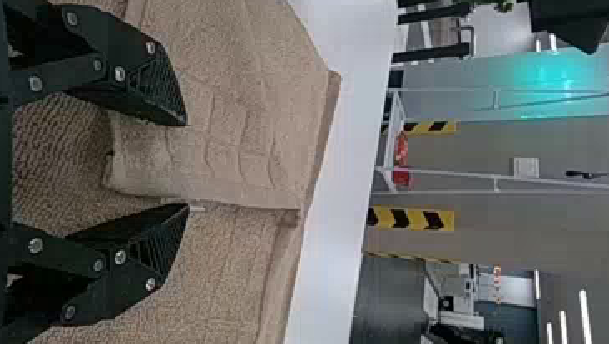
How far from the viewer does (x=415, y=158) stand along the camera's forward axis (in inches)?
89.24

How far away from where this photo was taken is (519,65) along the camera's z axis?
2296mm

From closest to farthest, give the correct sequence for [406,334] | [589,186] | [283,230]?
[283,230], [589,186], [406,334]

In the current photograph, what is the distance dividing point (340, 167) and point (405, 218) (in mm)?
1794

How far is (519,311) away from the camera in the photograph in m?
13.076

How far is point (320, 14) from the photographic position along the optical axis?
1.315ft

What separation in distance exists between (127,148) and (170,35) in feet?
0.243

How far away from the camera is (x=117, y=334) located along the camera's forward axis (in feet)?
0.591

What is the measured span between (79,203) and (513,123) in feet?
7.850

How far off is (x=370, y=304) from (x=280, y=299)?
338.2 centimetres

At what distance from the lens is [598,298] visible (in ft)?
20.220

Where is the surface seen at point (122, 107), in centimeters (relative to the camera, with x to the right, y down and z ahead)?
(-8.7, -3.1, 17.3)

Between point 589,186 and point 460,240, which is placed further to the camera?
point 460,240

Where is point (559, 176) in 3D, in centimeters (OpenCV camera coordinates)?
(135.1, 2.6, 186.4)

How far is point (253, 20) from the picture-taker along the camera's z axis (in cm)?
28.1

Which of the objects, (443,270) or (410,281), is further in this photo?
(443,270)

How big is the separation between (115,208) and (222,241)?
0.249 feet

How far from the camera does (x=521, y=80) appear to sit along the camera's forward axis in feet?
7.352

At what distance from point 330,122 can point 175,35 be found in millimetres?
205

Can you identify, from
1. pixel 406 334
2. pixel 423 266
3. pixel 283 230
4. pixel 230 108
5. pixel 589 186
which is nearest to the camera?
pixel 230 108

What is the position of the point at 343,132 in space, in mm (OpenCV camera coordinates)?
(50, -51, 458)

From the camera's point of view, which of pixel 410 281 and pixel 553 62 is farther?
pixel 410 281

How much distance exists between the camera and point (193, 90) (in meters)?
0.223
